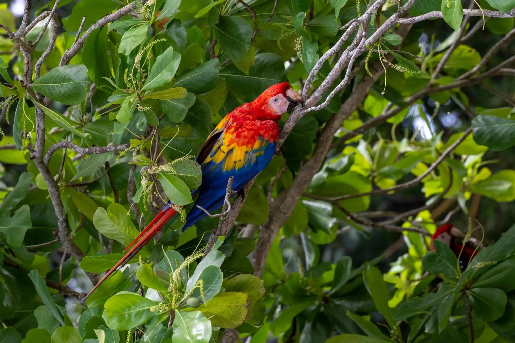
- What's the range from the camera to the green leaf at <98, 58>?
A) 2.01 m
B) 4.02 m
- A
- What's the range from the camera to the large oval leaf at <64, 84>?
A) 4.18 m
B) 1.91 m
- B
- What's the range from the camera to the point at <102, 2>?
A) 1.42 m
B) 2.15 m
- B
